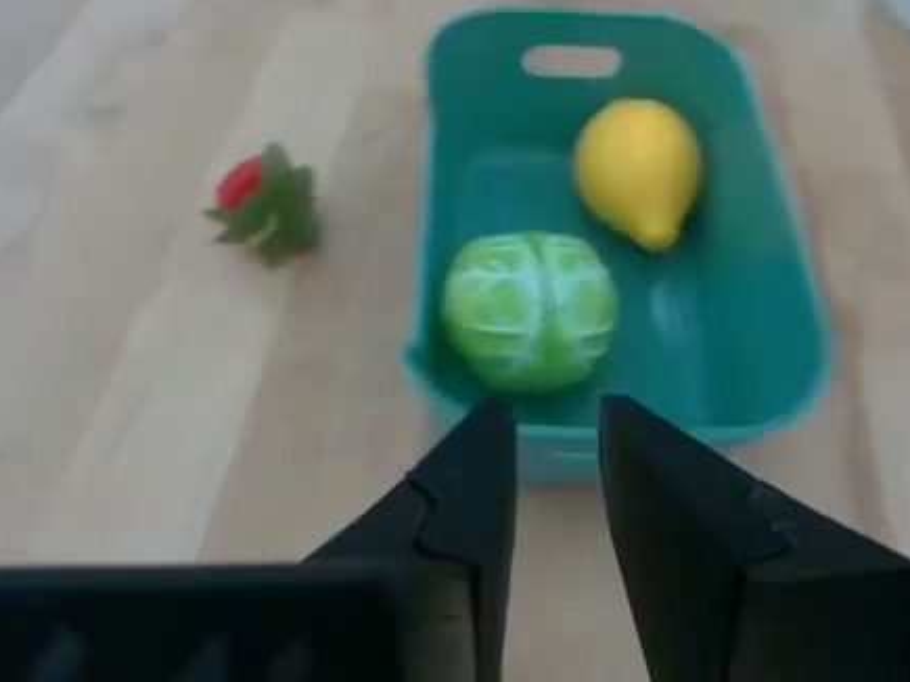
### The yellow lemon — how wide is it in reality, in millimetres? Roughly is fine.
45 mm.

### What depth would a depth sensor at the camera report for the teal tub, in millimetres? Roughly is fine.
223 mm.

